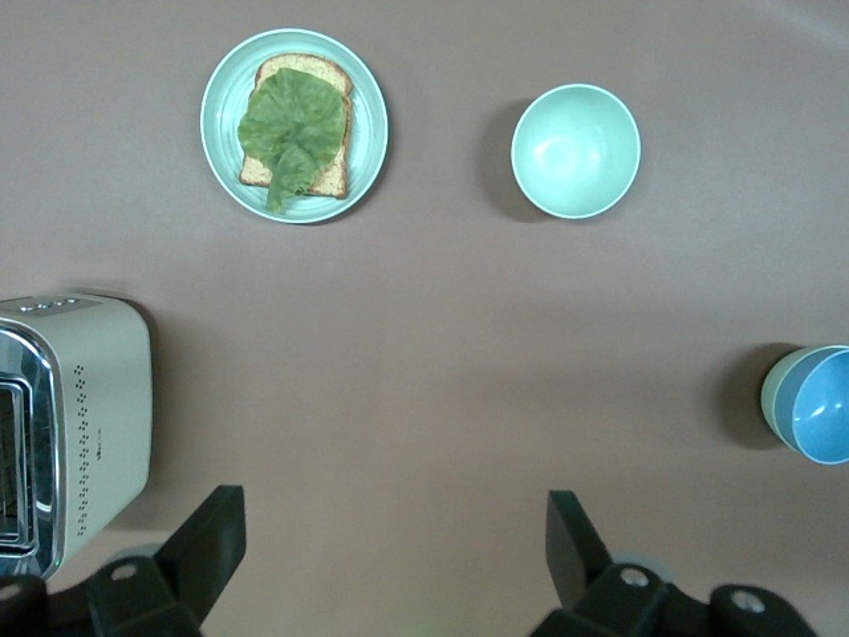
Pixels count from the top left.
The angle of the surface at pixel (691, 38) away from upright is 90°.
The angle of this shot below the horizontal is 81°.
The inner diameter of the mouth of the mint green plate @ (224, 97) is 7.5 inches.
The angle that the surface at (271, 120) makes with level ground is 1°.
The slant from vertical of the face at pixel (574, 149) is 81°.
